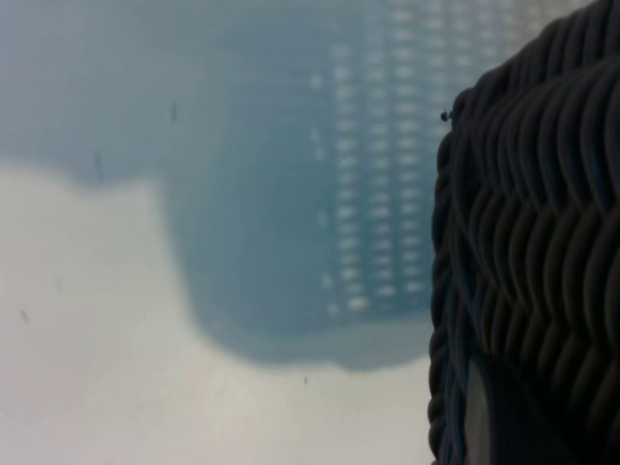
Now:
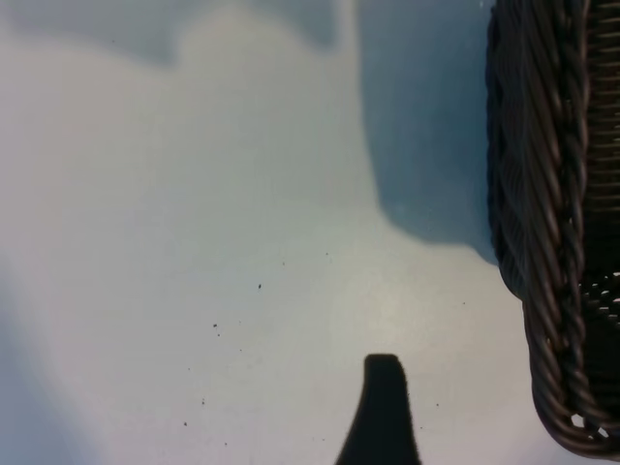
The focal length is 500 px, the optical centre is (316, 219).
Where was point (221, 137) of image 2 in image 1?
out of view
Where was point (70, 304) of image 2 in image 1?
out of view
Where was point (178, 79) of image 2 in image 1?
out of view
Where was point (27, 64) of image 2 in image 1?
out of view
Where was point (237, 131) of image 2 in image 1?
out of view
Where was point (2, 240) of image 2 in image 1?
out of view
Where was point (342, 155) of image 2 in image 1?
out of view
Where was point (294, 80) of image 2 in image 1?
out of view
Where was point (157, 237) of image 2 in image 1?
out of view
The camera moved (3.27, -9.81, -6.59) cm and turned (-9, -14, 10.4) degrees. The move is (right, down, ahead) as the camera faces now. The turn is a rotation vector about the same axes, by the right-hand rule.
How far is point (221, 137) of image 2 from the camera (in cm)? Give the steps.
Match in image 1: out of view, so can't triangulate
Depth by eye ≈ 17.4 cm
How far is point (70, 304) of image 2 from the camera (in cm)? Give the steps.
Match in image 1: out of view, so can't triangulate
Depth by eye ≈ 17.9 cm
